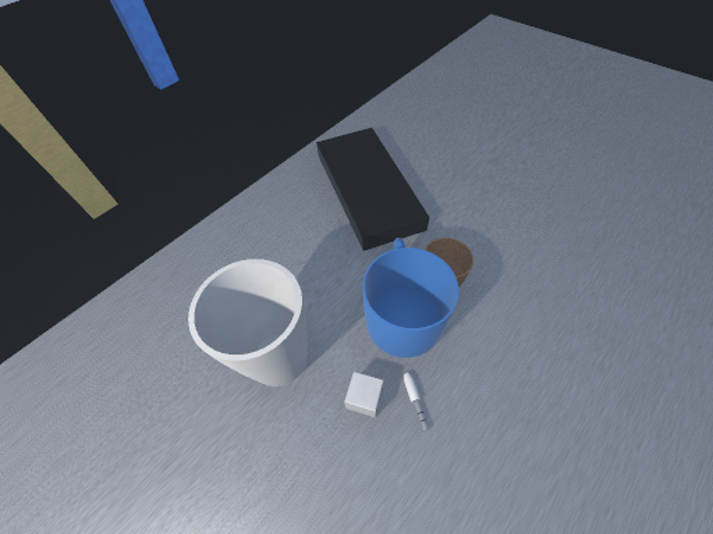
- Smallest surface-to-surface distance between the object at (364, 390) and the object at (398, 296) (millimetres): 36
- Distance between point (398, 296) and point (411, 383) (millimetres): 108
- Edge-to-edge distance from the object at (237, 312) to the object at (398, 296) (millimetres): 60
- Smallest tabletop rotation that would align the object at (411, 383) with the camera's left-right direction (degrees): 75
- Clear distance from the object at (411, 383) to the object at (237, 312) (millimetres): 107
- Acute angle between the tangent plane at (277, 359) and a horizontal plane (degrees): 85
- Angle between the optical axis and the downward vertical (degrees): 33
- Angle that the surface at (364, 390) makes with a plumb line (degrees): 90
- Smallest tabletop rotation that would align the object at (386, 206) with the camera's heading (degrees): 17
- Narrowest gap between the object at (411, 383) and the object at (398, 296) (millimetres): 19
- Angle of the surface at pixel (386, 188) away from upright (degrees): 90
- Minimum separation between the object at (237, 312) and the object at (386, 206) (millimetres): 138
